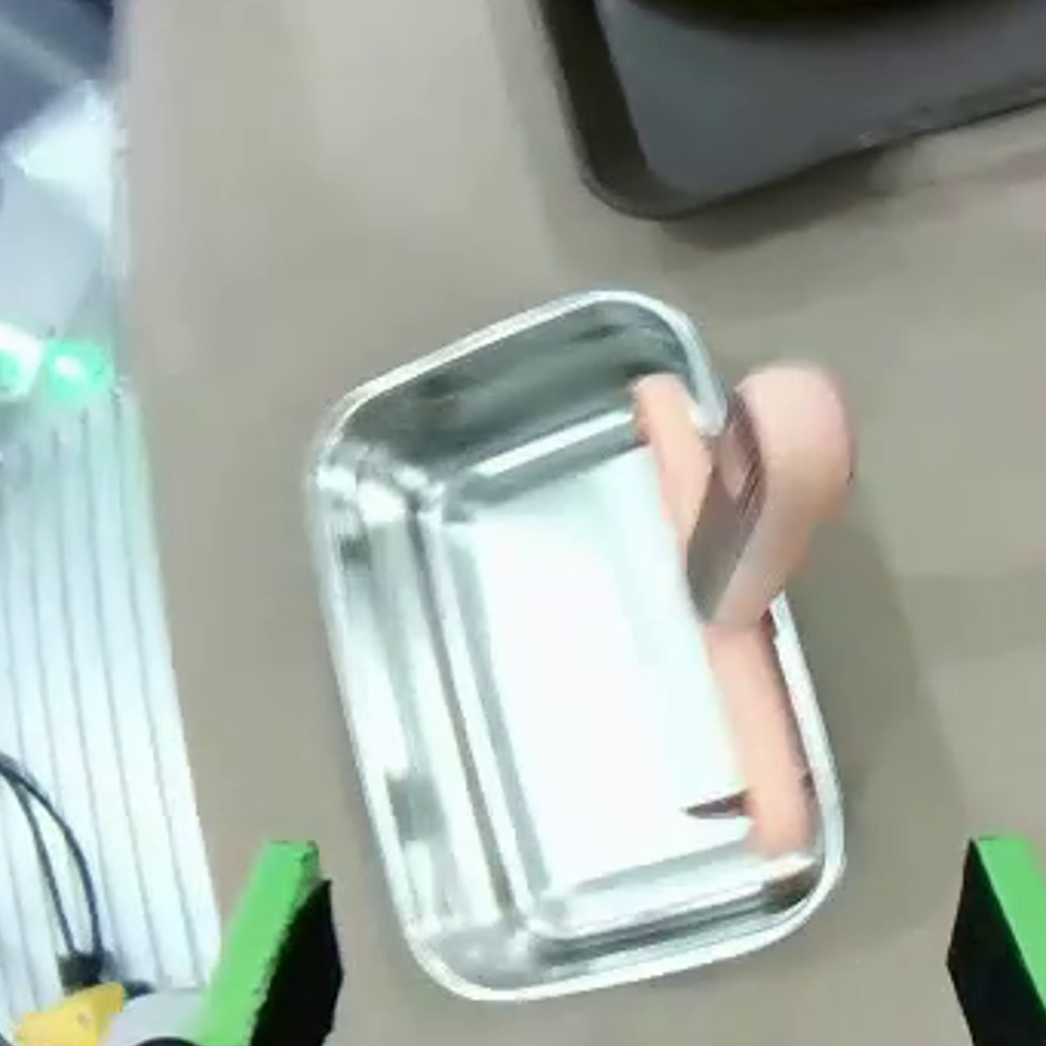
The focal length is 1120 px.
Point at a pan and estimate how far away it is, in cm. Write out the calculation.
Position in the image: (421, 722)
Edges: (475, 331), (652, 976)
Size in the image = √((652 - 475)² + (976 - 331)²) = 669 px
Physical size ≈ 18.7 cm
Depth = focal length · physical size / size in the image = 1120 · 18.7 / 669 = 31.3 cm
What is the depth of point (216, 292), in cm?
42.8
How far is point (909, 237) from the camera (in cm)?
34.1
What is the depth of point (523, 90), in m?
0.396
